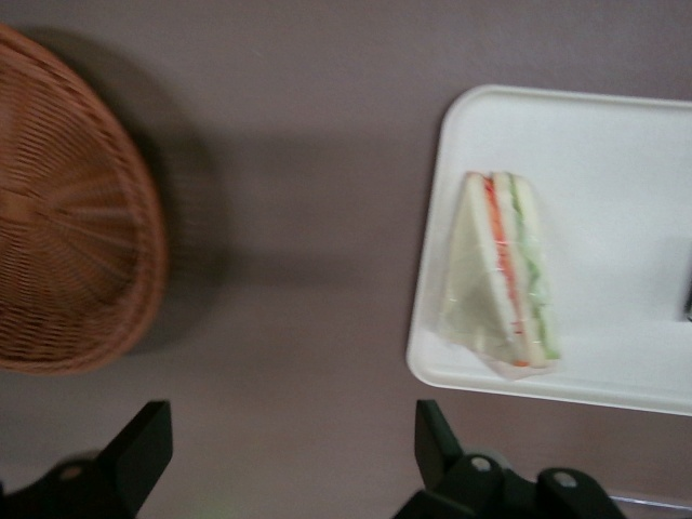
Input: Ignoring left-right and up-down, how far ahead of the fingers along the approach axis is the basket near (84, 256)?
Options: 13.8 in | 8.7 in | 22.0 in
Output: 8.7 in
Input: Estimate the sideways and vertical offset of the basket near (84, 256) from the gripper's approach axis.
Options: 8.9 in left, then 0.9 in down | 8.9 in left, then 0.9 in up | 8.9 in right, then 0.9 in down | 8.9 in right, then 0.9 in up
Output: 8.9 in left, then 0.9 in up
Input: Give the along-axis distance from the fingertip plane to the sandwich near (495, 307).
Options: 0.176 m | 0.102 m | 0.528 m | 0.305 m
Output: 0.176 m
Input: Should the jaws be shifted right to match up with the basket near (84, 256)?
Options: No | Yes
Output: No
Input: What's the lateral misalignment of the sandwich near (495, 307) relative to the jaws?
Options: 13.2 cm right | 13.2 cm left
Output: 13.2 cm right
